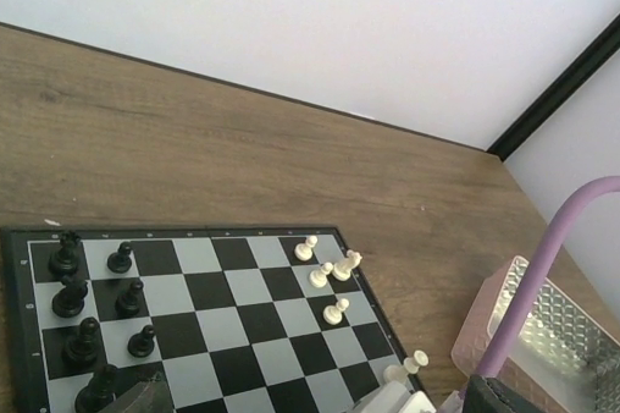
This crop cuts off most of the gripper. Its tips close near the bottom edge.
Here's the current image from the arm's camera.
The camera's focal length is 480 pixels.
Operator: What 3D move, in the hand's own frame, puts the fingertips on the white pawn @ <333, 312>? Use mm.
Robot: The gripper should go 13 mm to the right, 148 mm down and 252 mm forward.
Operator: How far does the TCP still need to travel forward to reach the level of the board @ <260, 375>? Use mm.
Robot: About 183 mm.
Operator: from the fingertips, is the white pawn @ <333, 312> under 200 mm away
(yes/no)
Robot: no
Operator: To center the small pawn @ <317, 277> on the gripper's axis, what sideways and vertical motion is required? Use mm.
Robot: The alignment correction needed for the small pawn @ <317, 277> in gripper coordinates is 1 mm to the right and 133 mm down.
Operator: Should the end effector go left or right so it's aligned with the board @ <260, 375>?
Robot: Pretty sure it's left.
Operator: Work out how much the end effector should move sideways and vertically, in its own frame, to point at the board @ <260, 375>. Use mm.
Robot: To line the gripper up with the board @ <260, 375> in its own frame, it should move 39 mm to the left and 153 mm down.
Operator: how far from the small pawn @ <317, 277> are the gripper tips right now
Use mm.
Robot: The gap is 311 mm.
